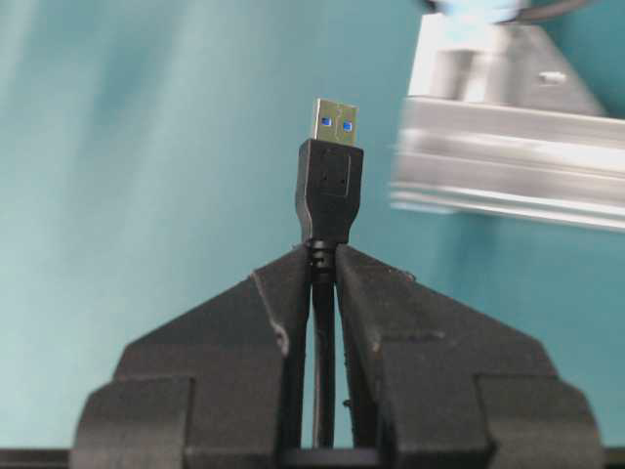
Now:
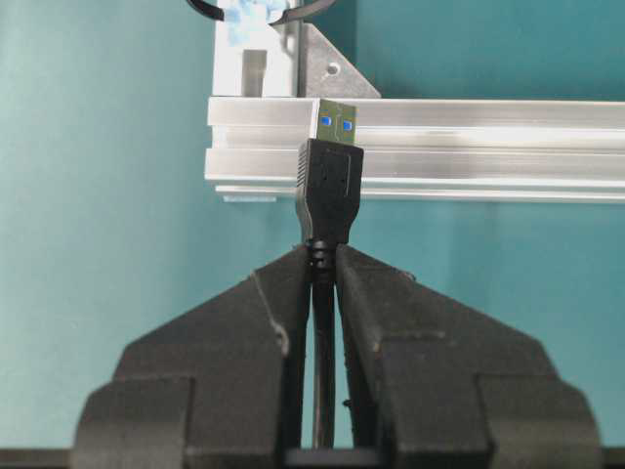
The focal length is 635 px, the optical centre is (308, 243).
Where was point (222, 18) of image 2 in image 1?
[437, 12]
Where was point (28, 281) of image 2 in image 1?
[189, 269]
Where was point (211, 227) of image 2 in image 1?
[386, 235]
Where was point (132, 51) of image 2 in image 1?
[318, 38]
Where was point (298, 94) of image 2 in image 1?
[508, 102]
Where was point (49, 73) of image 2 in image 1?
[229, 54]
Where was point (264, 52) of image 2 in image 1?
[473, 53]
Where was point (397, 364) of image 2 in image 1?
on the gripper
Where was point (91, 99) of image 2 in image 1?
[270, 85]
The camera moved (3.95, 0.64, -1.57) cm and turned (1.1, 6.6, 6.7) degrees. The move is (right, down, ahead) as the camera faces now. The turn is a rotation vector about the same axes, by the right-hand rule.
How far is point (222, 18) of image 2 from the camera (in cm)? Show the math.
In image 1: (437, 12)
Lens distortion: small
With the camera's turn undone = (437, 12) rotated by (-1.1, -6.6, -6.7) degrees = (335, 20)
Shift in x = 335 − 222 = 113 px
Pixels from centre = 335 − 308 = 27 px
Depth = (focal length × move right − pixels from centre × move ahead) / shift = (635 × 3.95 − 27 × (-1.57)) / 113 = (2508.25 − (-42.39)) / 113 = 2550.64 / 113 = 22.6 cm
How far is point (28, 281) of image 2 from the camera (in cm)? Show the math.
In image 1: (189, 269)
Lens distortion: small
With the camera's turn undone = (189, 269) rotated by (-1.1, -6.6, -6.7) degrees = (116, 301)
Shift in x = 116 − 28 = 88 px
Pixels from centre = 116 − 308 = -192 px
Depth = (focal length × move right − pixels from centre × move ahead) / shift = (635 × 3.95 − (-192) × (-1.57)) / 88 = (2508.25 − 301.44) / 88 = 2206.81 / 88 = 25.1 cm
